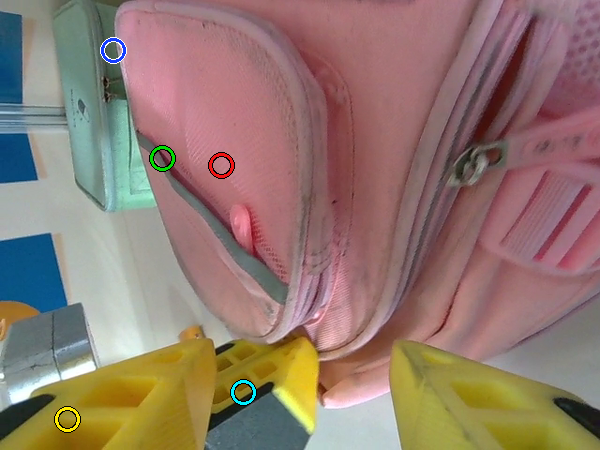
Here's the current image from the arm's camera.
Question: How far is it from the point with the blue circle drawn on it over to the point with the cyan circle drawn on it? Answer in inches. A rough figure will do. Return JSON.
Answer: {"result_in": 16}

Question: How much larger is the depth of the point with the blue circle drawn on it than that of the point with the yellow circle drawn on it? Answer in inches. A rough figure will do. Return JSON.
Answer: {"result_in": 14}

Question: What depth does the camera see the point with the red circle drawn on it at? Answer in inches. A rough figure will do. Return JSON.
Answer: {"result_in": 7}

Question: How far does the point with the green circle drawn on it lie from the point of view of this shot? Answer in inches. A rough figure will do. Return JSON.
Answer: {"result_in": 9}

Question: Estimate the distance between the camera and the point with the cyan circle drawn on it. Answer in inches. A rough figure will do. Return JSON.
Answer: {"result_in": 6}

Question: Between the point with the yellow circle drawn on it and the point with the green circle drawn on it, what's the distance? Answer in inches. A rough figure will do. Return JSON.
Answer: {"result_in": 7}

